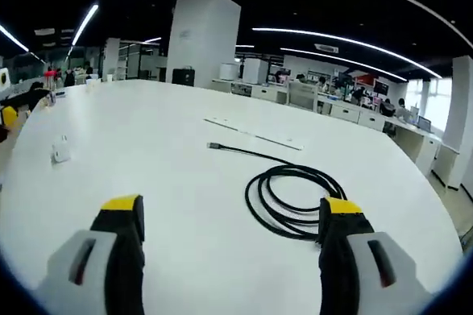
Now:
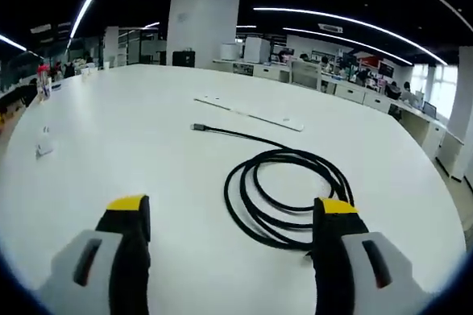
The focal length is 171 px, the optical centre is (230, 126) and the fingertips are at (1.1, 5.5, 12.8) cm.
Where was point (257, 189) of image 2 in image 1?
[272, 196]
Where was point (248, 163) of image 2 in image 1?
[262, 175]
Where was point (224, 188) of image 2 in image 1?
[245, 195]
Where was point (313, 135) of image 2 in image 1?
[313, 153]
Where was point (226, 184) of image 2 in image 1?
[246, 192]
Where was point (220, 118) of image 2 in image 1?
[231, 138]
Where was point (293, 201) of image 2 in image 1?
[301, 204]
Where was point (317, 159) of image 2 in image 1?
[318, 173]
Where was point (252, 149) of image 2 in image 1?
[263, 165]
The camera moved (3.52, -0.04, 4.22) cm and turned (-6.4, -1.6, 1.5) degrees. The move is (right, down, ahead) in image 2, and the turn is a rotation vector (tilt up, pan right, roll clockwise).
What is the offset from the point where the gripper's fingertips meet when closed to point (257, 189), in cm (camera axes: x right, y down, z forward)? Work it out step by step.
Same point in image 1: (272, 196)
Lens distortion: too large to triangulate
Estimated depth: about 18.1 cm
Right of the camera: about 3.0 cm
Down from the camera: about 7.2 cm
Offset = (right, down, depth) - fingertips = (3.0, 7.2, 18.1) - (1.1, 5.5, 12.8) = (1.9, 1.7, 5.3) cm
Would closing now pinch that exact spot? no
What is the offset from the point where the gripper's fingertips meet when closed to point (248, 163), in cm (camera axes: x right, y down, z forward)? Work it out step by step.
Same point in image 1: (262, 175)
Lens distortion: too large to triangulate
Estimated depth: about 21.8 cm
Right of the camera = (x - centre x) * depth / focal length = (248 - 230) * 21.8 / 171 = 2.3 cm
Down from the camera = (y - centre y) * depth / focal length = (163 - 126) * 21.8 / 171 = 4.7 cm
Offset = (right, down, depth) - fingertips = (2.3, 4.7, 21.8) - (1.1, 5.5, 12.8) = (1.2, -0.8, 9.0) cm
Would closing now pinch that exact spot? no
